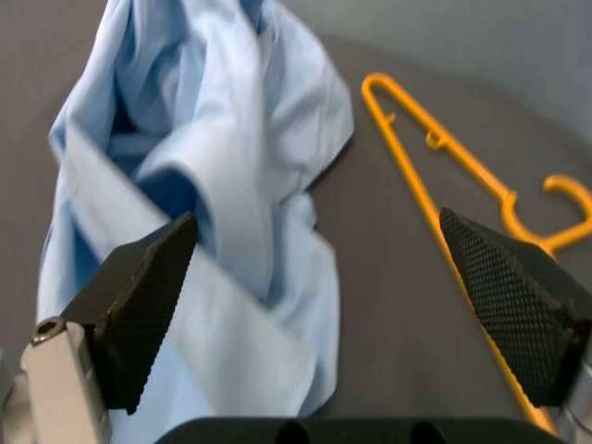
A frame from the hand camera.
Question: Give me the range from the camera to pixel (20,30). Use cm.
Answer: 46.0

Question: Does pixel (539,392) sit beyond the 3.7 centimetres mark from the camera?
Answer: yes

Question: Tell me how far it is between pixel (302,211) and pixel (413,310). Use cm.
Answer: 12.3

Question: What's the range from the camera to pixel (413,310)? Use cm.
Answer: 27.3

